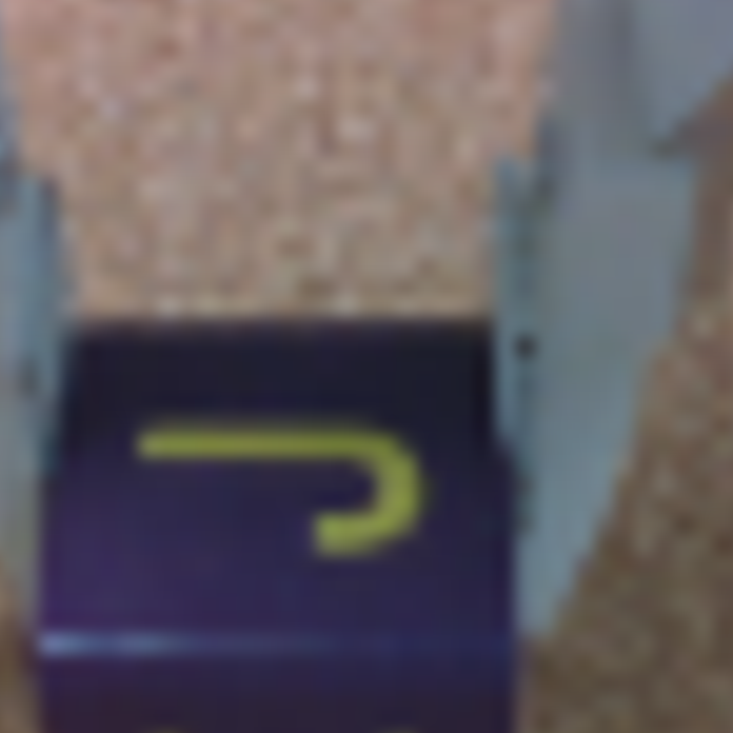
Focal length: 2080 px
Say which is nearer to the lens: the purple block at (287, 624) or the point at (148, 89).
Looks like the purple block at (287, 624).
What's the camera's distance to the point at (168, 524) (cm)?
The depth is 15.9 cm.
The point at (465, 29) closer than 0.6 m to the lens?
yes
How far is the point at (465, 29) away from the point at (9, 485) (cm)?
Straight line: 17.1 cm.
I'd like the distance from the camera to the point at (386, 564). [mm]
157 mm, roughly.
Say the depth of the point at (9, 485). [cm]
About 16.2 cm from the camera.
